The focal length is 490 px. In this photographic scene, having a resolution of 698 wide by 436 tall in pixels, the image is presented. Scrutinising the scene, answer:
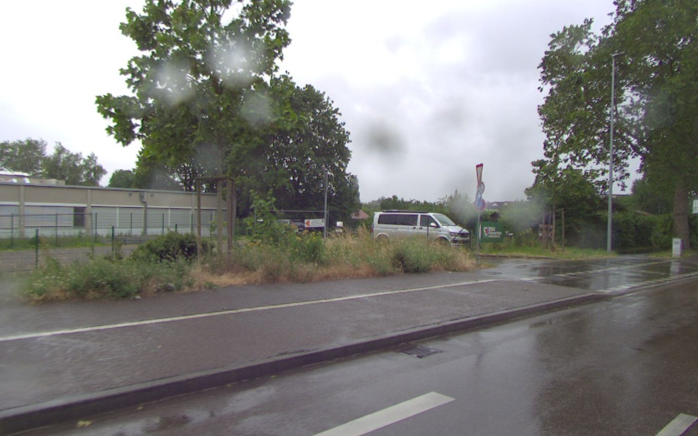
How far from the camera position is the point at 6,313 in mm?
5885

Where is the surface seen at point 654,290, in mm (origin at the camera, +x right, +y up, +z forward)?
(7260, -1687, 12587)

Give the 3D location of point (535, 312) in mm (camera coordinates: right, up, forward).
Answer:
(3247, -1593, 8989)

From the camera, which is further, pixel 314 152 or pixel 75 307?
pixel 314 152

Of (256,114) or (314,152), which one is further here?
(314,152)

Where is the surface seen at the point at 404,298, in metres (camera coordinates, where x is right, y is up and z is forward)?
(0.94, -1.36, 8.74)

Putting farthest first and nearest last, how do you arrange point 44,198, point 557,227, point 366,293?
point 44,198 → point 557,227 → point 366,293

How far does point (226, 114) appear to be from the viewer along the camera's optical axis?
1142 cm

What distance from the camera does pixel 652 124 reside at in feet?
109

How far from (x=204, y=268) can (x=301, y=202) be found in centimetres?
3673

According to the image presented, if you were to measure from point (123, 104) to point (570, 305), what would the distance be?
31.3 feet

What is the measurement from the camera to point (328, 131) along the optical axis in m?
50.2

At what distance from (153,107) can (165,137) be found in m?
0.63

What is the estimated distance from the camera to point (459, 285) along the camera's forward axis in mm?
10727

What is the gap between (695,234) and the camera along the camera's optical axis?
32.6m

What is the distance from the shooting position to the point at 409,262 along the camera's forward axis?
12600 millimetres

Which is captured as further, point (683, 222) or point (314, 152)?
point (314, 152)

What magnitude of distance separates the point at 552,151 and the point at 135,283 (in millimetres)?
21515

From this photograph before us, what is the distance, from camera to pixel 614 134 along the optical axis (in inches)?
1272

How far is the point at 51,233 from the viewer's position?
34.8 meters

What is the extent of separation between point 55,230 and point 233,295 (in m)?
33.8

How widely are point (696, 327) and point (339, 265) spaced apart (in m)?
6.51

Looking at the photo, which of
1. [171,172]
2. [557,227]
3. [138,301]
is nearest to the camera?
[138,301]
